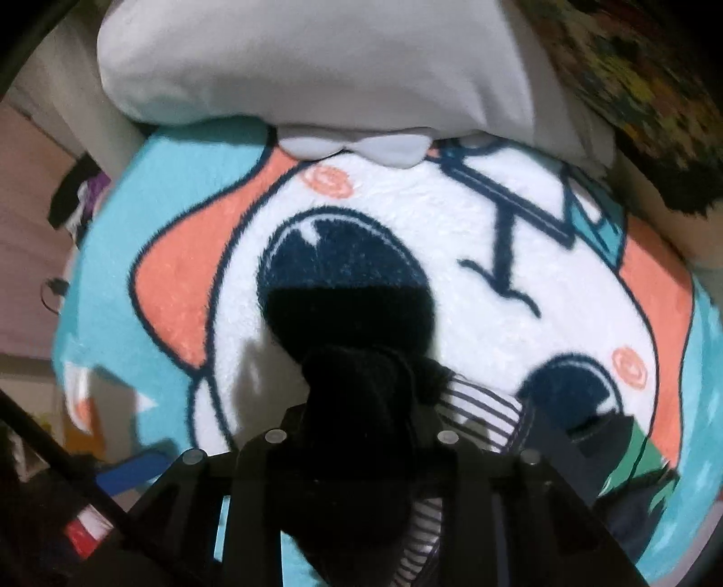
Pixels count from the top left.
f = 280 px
the point at (455,474) vs the point at (376,182), which is further away
the point at (376,182)
Measure the point at (564,169) to the point at (376,182), straight line. (in cm)
14.5 cm
How far into the scene is the point at (142,232), counting from the camera? (in cm)
16.4 cm
What's the distance to the point at (564,169) from the camera position? (in cm)
14.2 cm
Tell me the distance from the viewpoint to the point at (487,268). (in cm)
14.3 cm
Camera distance of the point at (206,123)? (in cm)
17.8 cm
What's the camera's distance to the point at (268,416)? (in cm)
13.9 cm
